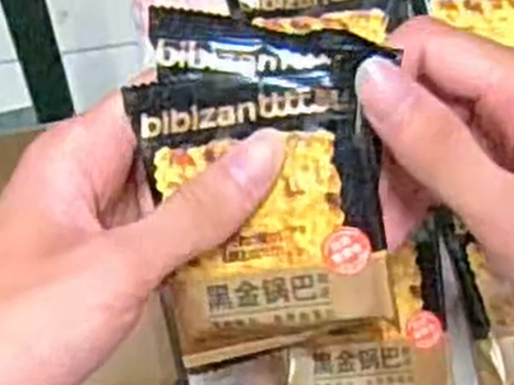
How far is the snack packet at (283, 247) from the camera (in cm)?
30.8
